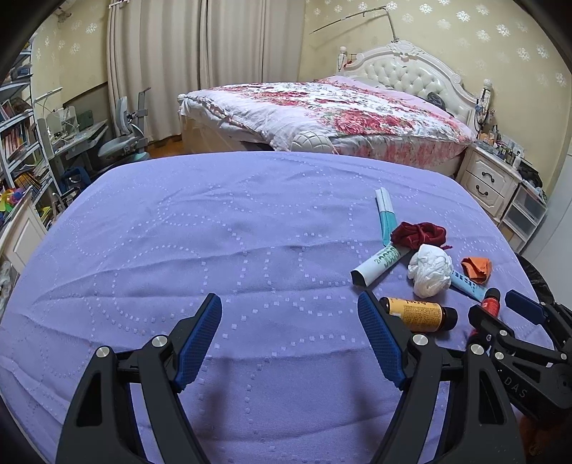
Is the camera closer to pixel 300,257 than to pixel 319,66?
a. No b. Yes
b.
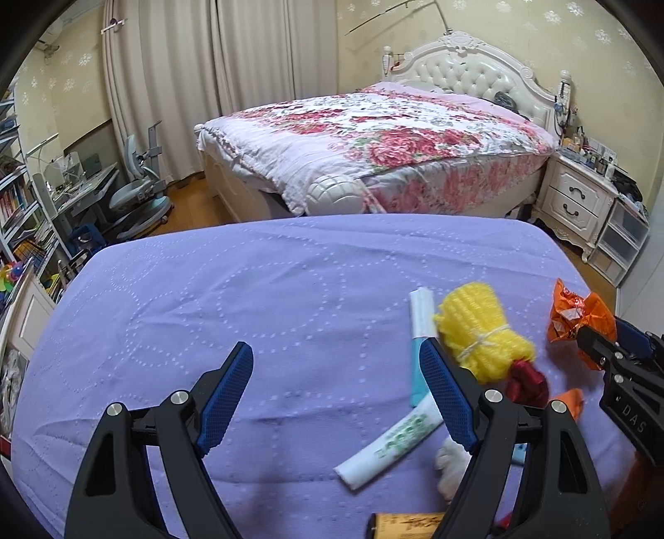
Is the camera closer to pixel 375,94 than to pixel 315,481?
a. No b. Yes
a.
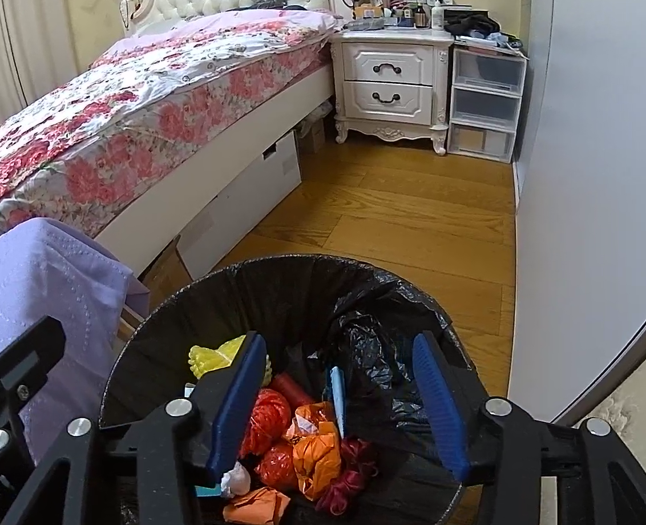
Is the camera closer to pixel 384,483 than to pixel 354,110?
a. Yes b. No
a.
